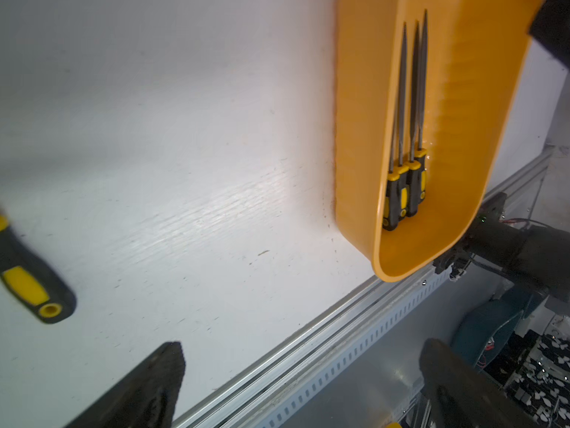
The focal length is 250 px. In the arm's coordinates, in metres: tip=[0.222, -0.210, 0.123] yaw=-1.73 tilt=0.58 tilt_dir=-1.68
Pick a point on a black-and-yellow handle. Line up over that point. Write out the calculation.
Black-and-yellow handle: at (29, 276)
Spot straight below the gripper: (217, 225)
Error right in the image ~ -0.095 m
Error up in the image ~ 0.006 m, after correcting for the viewing angle (in raw pixels, the point is below the landing spot)
Image right, in the arm's axes = (cos(yaw), sin(yaw)) = (cos(-1.73), sin(-1.73)) = (-0.159, -0.987)
Image up, in the arm's axes = (-sin(yaw), cos(yaw)) = (0.987, -0.159)
Move = error right * image right + error up * image up = -0.095 * (-0.159, -0.987) + 0.006 * (0.987, -0.159) = (0.021, 0.093) m
Goal = tip + move = (0.222, -0.210) + (0.021, 0.093) = (0.243, -0.117) m
Length of the move = sqrt(0.021**2 + 0.093**2) = 0.095 m
Lined up to begin with (within 0.02 m)? 0.095 >= 0.02, so no
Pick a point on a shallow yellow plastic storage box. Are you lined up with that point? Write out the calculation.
Shallow yellow plastic storage box: at (479, 22)
Spot straight below the gripper: (217, 225)
Error right in the image ~ 0.257 m
Error up in the image ~ 0.134 m
Image right, in the arm's axes = (cos(yaw), sin(yaw)) = (cos(-1.73), sin(-1.73)) = (-0.159, -0.987)
Image up, in the arm's axes = (-sin(yaw), cos(yaw)) = (0.987, -0.159)
Move = error right * image right + error up * image up = 0.257 * (-0.159, -0.987) + 0.134 * (0.987, -0.159) = (0.091, -0.275) m
Goal = tip + move = (0.222, -0.210) + (0.091, -0.275) = (0.313, -0.485) m
Length of the move = sqrt(0.091**2 + (-0.275)**2) = 0.290 m
Lined up (within 0.02 m)? 0.290 >= 0.02, so no
